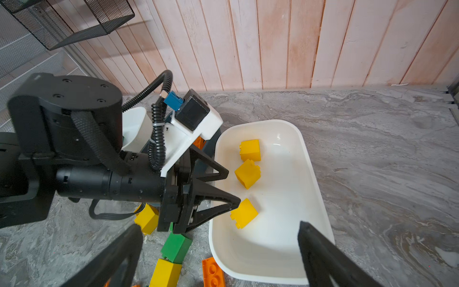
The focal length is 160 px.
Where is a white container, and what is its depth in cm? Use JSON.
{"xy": [255, 252], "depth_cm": 26.0}
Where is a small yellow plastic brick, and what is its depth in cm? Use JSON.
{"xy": [249, 146], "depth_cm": 34.7}
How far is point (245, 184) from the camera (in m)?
0.31
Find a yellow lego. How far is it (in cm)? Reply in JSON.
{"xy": [244, 213], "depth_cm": 28.7}
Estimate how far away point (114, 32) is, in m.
0.58
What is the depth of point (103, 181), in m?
0.16
